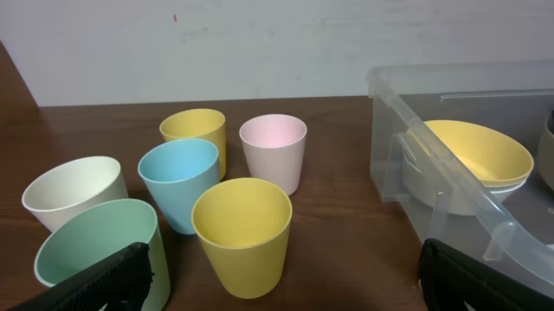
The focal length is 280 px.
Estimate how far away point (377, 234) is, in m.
0.296
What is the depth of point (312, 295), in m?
0.245
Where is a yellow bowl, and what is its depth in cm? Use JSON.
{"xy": [495, 156], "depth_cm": 31.4}
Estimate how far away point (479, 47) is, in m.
0.539
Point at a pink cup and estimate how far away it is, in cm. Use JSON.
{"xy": [272, 132], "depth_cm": 35.3}
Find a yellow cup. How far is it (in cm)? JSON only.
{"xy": [243, 208], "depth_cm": 25.3}
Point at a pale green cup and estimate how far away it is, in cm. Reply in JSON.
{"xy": [118, 224], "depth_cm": 23.5}
